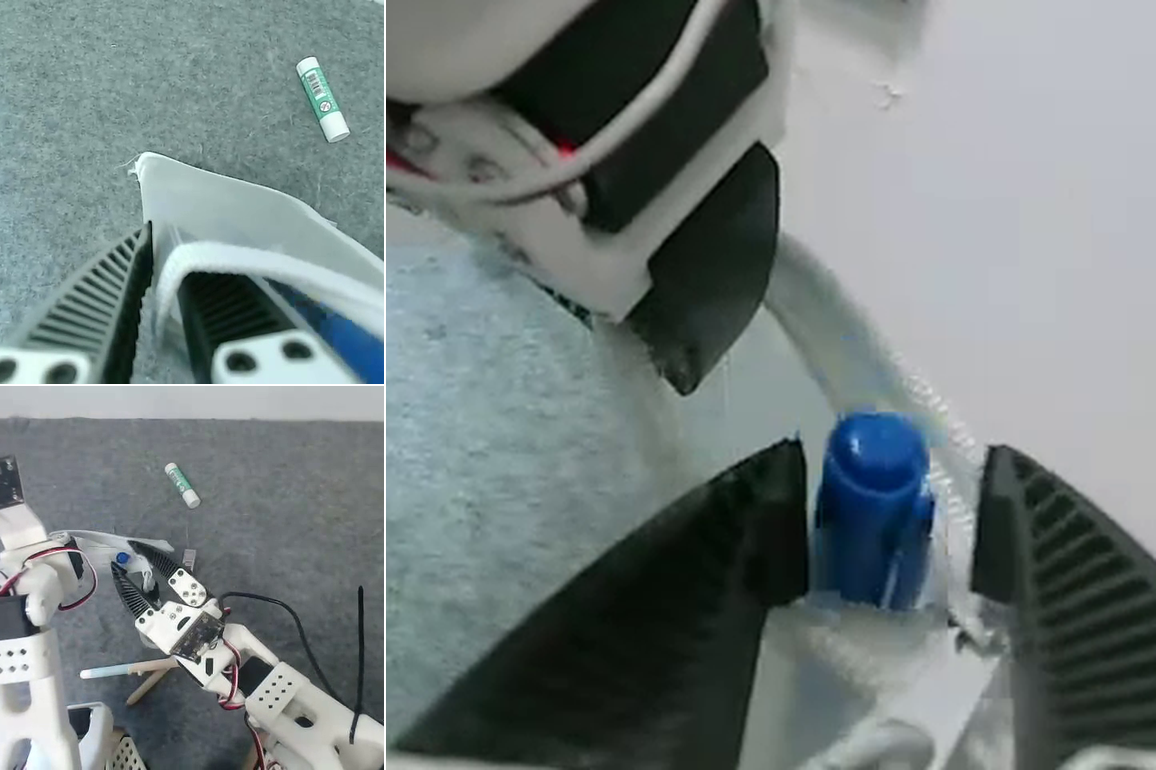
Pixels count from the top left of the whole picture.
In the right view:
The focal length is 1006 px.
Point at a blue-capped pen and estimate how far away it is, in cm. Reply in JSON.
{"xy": [879, 504], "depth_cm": 12.3}
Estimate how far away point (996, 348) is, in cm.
60.2
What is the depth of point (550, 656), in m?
0.086
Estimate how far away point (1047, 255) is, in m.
0.575
